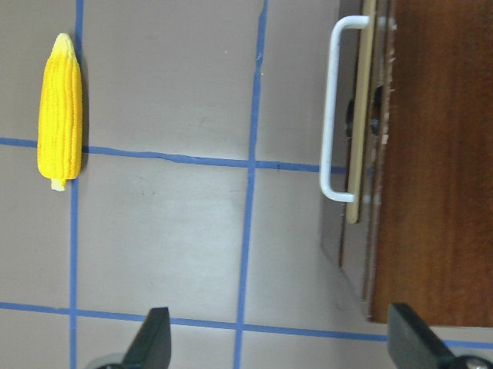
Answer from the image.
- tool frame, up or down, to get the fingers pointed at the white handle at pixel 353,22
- up
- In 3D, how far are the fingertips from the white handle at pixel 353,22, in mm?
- roughly 266 millimetres
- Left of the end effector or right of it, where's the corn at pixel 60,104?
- left
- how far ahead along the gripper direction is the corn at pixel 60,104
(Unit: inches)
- roughly 12 inches
